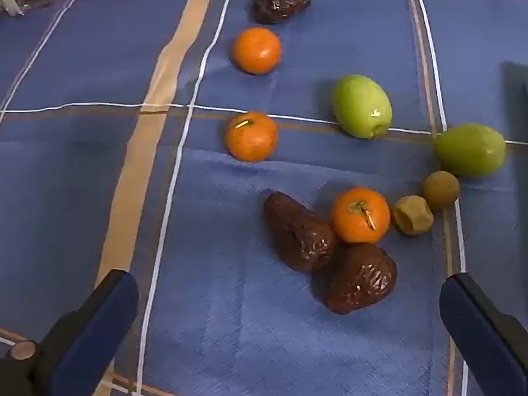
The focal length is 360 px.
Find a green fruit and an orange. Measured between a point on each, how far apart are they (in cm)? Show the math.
Green fruit: at (360, 103), depth ≈ 23.7 cm
Orange: at (360, 218), depth ≈ 20.2 cm
Difference across the image ≈ 7.2 cm
Depth difference = 23.7 - 20.2 = 3.5 cm
Straight-line distance = √(difference across the image² + depth difference²) = √(7.2² + 3.5²) = 8.0 cm
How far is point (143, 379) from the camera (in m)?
0.184
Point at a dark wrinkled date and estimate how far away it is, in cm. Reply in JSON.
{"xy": [274, 4], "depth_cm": 30.7}
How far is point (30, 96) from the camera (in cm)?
30.9
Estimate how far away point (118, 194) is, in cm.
24.7
